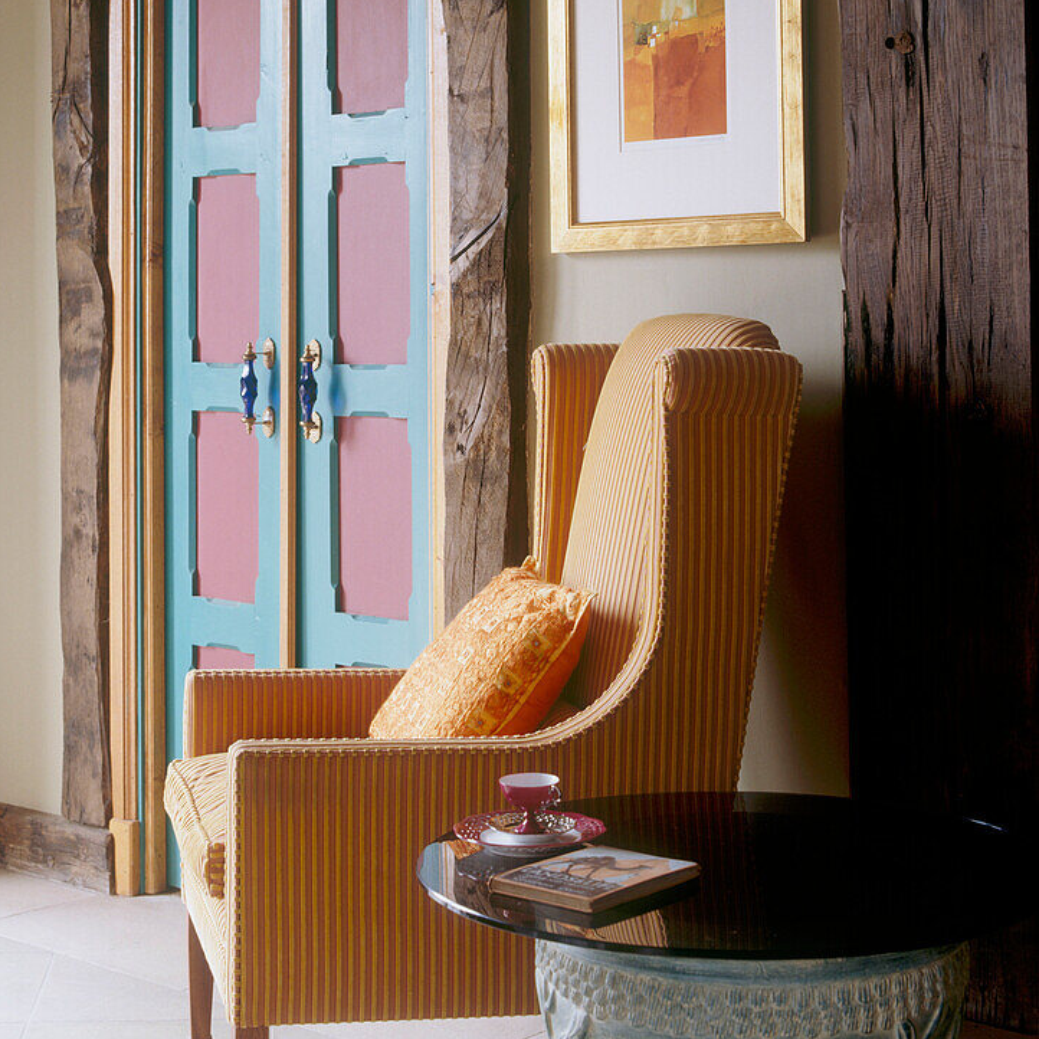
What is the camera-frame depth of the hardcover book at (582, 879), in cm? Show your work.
Edge pixels: (489, 888), (699, 867)
Real size across the view ≈ 20.3 cm
Size in the image = √((699 - 489)² + (888 - 867)²) = 211 px
Focal length ≈ 1600 px
Depth = focal length · real size / size in the image = 1600 · 20.3 / 211 = 153.9 cm
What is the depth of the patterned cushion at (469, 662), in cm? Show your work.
Edge pixels: (530, 558), (400, 740)
Real size across the view ≈ 29.1 cm
Size in the image = √((530 - 400)² + (740 - 558)²) = 224 px
Depth = focal length · real size / size in the image = 1600 · 29.1 / 224 = 207.9 cm
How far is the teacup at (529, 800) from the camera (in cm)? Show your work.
Edge pixels: (529, 772), (529, 835)
Real size across the view ≈ 6.6 cm
Size in the image = 835 - 772 = 63 px
Depth = focal length · real size / size in the image = 1600 · 6.6 / 63 = 167.6 cm
